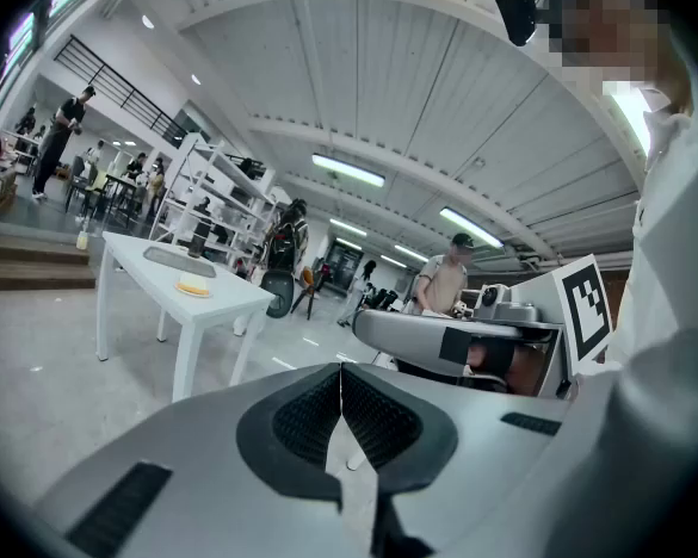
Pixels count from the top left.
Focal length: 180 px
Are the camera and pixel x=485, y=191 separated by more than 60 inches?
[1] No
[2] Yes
[2] Yes
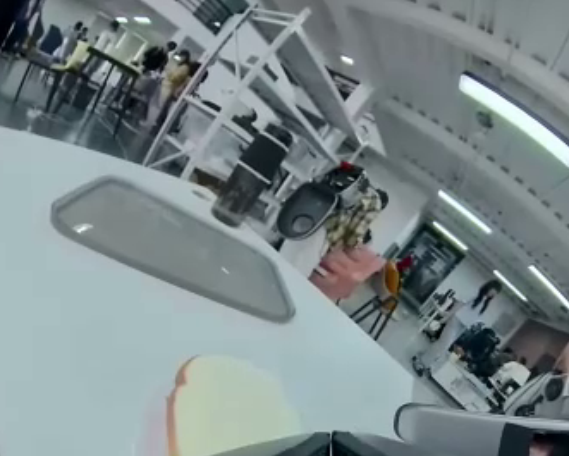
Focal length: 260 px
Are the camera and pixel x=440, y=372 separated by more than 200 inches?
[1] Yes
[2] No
[2] No
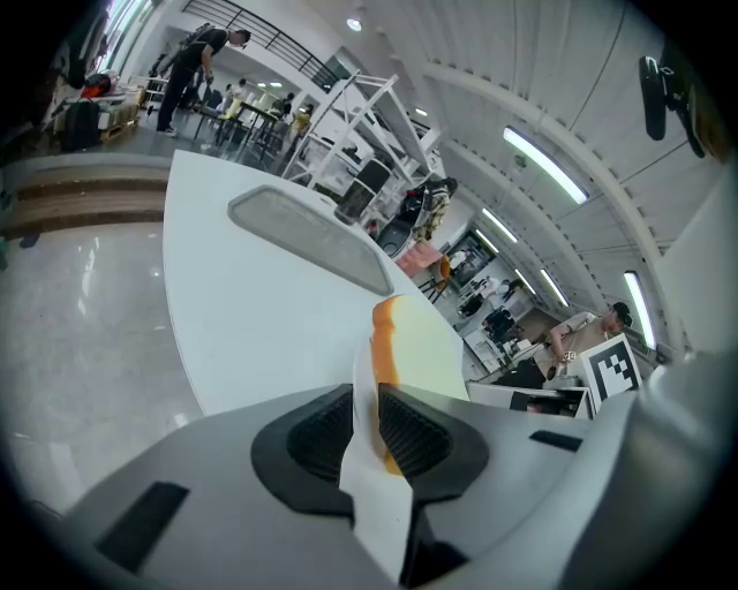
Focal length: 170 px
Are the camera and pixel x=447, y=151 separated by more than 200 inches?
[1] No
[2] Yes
[1] No
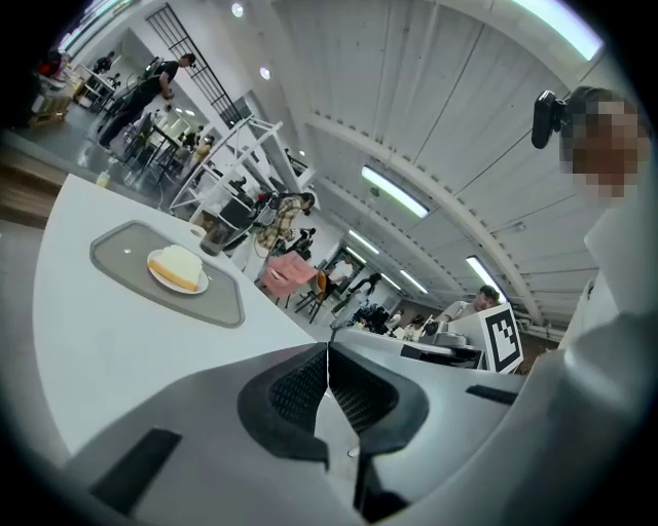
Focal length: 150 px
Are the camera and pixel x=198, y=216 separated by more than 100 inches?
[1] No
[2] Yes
[1] No
